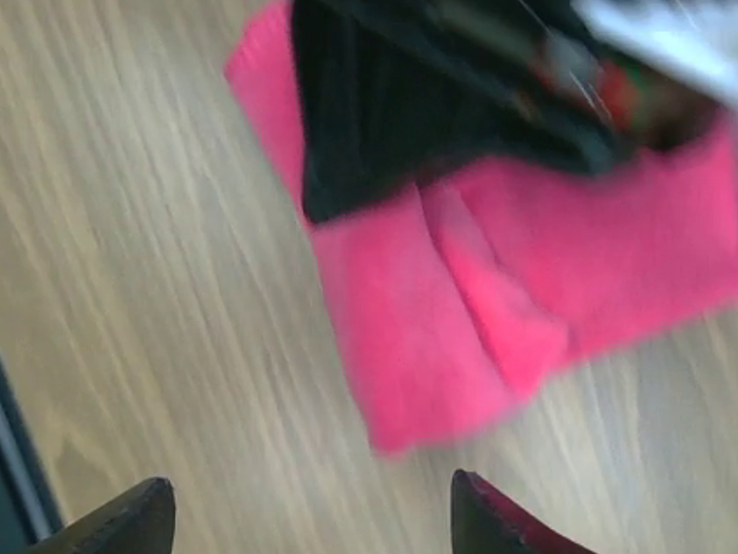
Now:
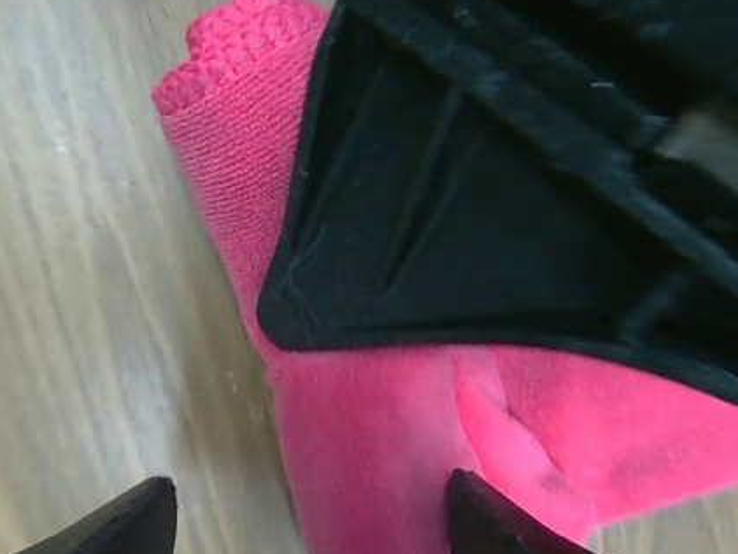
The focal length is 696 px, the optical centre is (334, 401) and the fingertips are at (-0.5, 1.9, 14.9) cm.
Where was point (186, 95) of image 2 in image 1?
[241, 68]
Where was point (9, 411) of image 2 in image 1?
[149, 309]
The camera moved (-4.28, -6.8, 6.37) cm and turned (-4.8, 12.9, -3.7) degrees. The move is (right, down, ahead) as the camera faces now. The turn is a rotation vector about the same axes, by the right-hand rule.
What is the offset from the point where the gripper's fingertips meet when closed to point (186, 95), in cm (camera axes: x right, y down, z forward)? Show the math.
In image 1: (241, 68)
Lens distortion: small
Without the rotation = (241, 68) rotated by (4.8, -12.9, 3.7) degrees = (92, -40)
Parallax in y = -40 - 95 = -135 px
Pixels from centre = -40 - 401 = -441 px
Depth = (focal length * move down - pixels from centre * move ahead) / parallax = (696 * (-6.8) - (-441) * 6.37) / (-135) = (-4732.8 - (-2809.17)) / (-135) = -1923.63 / (-135) = 14.2 cm
Right of the camera = (x - centre x) * depth / focal length = (186 - 334) * 14.2 / 696 = -3.0 cm
Down from the camera = (y - centre y) * depth / focal length = (95 - 401) * 14.2 / 696 = -6.2 cm
Offset = (right, down, depth) - fingertips = (-3.0, -6.2, 14.2) - (-0.5, 1.9, 14.9) = (-2.5, -8.1, -0.7) cm
Is that point where the fingertips would close? no
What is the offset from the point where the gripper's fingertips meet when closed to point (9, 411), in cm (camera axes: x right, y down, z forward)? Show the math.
In image 1: (149, 309)
Lens distortion: small
Without the rotation = (149, 309) rotated by (4.8, -12.9, 3.7) degrees = (-28, 219)
Parallax in y = 219 - 411 = -192 px
Pixels from centre = 219 - 401 = -182 px
Depth = (focal length * move down - pixels from centre * move ahead) / parallax = (696 * (-6.8) - (-182) * 6.37) / (-192) = (-4732.8 - (-1159.34)) / (-192) = -3573.46 / (-192) = 18.6 cm
Right of the camera = (x - centre x) * depth / focal length = (9 - 334) * 18.6 / 696 = -8.7 cm
Down from the camera = (y - centre y) * depth / focal length = (411 - 401) * 18.6 / 696 = 0.3 cm
Offset = (right, down, depth) - fingertips = (-8.7, 0.3, 18.6) - (-0.5, 1.9, 14.9) = (-8.2, -1.6, 3.7) cm
Is that point where the fingertips would close? no
